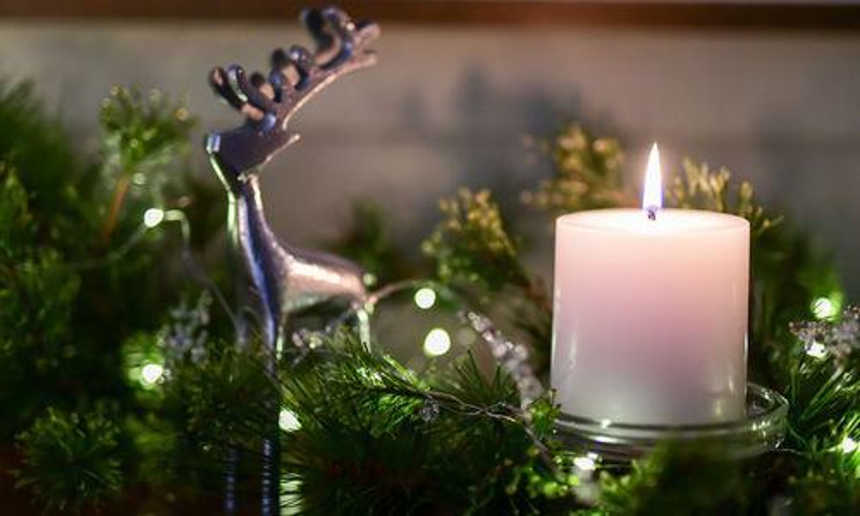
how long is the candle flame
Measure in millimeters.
27
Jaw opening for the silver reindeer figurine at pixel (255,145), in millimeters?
68
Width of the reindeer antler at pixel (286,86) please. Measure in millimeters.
28
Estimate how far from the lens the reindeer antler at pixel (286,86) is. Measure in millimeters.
538
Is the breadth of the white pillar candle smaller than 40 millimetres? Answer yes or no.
no
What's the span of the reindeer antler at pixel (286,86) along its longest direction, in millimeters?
77
